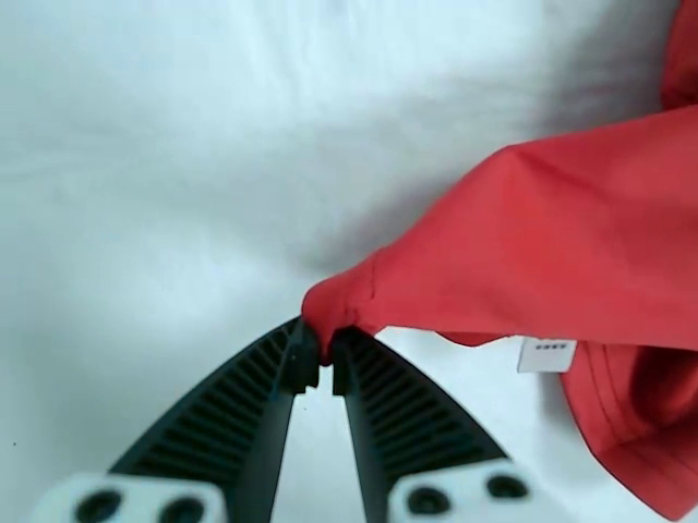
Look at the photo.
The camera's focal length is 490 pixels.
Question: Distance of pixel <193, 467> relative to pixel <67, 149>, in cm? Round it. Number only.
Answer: 12

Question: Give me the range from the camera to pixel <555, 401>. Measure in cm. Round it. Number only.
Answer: 19

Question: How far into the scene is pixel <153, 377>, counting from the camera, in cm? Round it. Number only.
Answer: 19

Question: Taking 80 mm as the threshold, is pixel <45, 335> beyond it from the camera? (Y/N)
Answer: Y

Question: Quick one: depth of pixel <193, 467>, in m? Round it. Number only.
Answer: 0.08

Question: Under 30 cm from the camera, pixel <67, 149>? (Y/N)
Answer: Y

